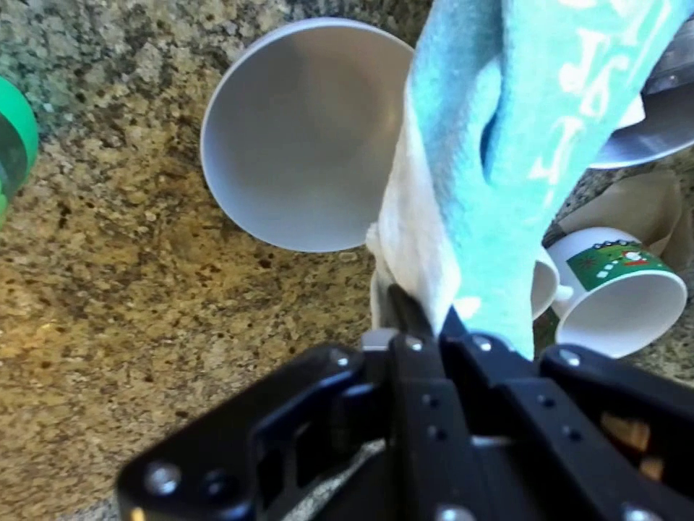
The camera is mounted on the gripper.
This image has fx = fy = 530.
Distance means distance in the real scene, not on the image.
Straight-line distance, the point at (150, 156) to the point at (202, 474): thirty-six centimetres.
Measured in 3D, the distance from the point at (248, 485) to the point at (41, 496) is seventy-eight centimetres.
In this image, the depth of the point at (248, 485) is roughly nine centimetres.
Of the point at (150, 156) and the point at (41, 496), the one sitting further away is the point at (41, 496).
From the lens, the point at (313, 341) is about fifty-eight centimetres away.
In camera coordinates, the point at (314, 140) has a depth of forty-one centimetres.
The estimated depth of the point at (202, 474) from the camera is eight centimetres.
